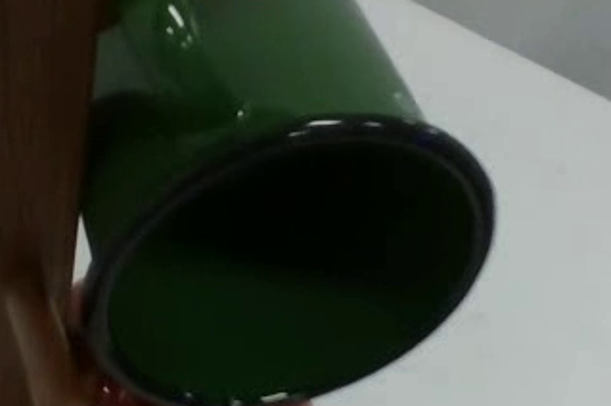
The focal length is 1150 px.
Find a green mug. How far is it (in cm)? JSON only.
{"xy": [288, 228], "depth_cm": 29.5}
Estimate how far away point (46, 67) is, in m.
0.210
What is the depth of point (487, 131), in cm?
61.8
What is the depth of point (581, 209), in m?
0.599
